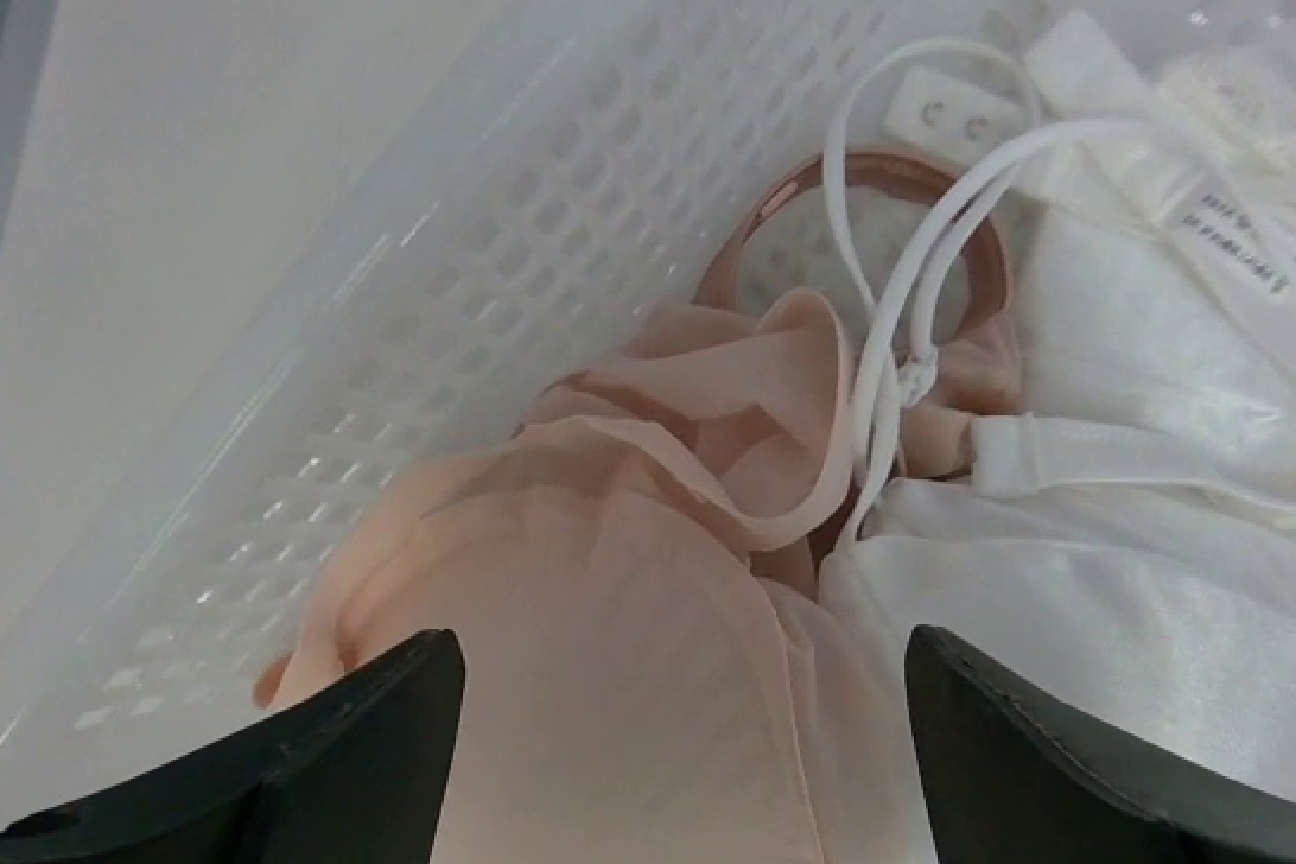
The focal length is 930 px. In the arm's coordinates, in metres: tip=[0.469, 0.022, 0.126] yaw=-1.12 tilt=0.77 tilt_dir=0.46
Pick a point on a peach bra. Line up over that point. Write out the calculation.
Peach bra: at (639, 793)
Where the gripper would land: (682, 626)
Offset right in the picture ≈ -0.008 m
Offset up in the picture ≈ -0.032 m
Picture right, in the arm's axes = (cos(yaw), sin(yaw)) = (cos(-1.12), sin(-1.12)) = (0.436, -0.900)
Picture up, in the arm's axes = (-sin(yaw), cos(yaw)) = (0.900, 0.436)
Move = offset right · picture right + offset up · picture up = -0.008 · (0.436, -0.900) + (-0.032) · (0.900, 0.436) = (-0.032, -0.007) m
Goal = tip + move = (0.469, 0.022) + (-0.032, -0.007) = (0.437, 0.015) m
Distance to move = √((-0.032)² + (-0.007)²) = 0.033 m
Already lined up (within 0.02 m)? 0.033 ≥ 0.02, so no
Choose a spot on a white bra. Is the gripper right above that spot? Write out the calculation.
White bra: at (1138, 509)
Where the gripper would land: (682, 626)
Offset right in the picture ≈ 0.095 m
Offset up in the picture ≈ 0.020 m
Picture right, in the arm's axes = (cos(yaw), sin(yaw)) = (cos(-1.12), sin(-1.12)) = (0.436, -0.900)
Picture up, in the arm's axes = (-sin(yaw), cos(yaw)) = (0.900, 0.436)
Move = offset right · picture right + offset up · picture up = 0.095 · (0.436, -0.900) + 0.020 · (0.900, 0.436) = (0.059, -0.077) m
Goal = tip + move = (0.469, 0.022) + (0.059, -0.077) = (0.528, -0.055) m
Distance to move = √(0.059² + (-0.077)²) = 0.097 m
Lined up (within 0.02 m)? 0.097 ≥ 0.02, so no
